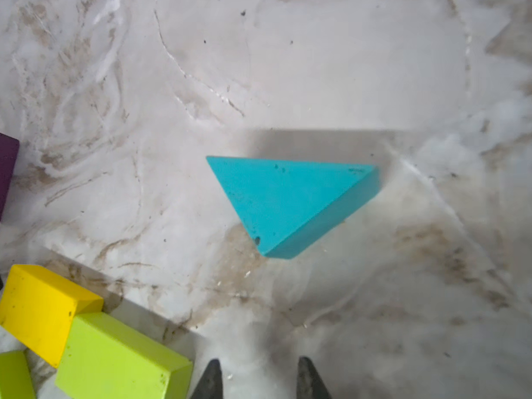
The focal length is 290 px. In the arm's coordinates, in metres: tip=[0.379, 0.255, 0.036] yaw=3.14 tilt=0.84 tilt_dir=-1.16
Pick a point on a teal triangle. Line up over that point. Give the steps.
Teal triangle: at (287, 198)
Where the gripper would land: (276, 366)
Error right in the image ≈ 0.016 m
Error up in the image ≈ 0.049 m
Image right, in the arm's axes = (cos(yaw), sin(yaw)) = (cos(3.14), sin(3.14)) = (-1.000, 0.002)
Image up, in the arm's axes = (-sin(yaw), cos(yaw)) = (-0.002, -1.000)
Move = error right × image right + error up × image up = 0.016 × (-1.000, 0.002) + 0.049 × (-0.002, -1.000) = (-0.016, -0.049) m
Goal = tip + move = (0.379, 0.255) + (-0.016, -0.049) = (0.363, 0.206) m
Length of the move = √((-0.016)² + (-0.049)²) = 0.052 m
Lined up already (within 0.02 m)? 0.052 ≥ 0.02, so no
